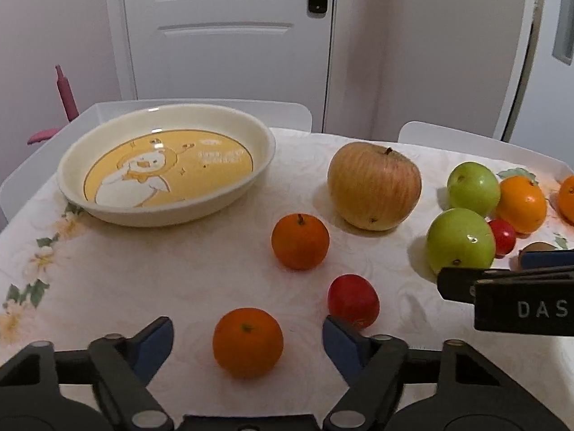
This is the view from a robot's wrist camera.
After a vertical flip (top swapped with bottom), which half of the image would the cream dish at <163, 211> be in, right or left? left
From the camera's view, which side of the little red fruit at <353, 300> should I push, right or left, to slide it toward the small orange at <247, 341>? right
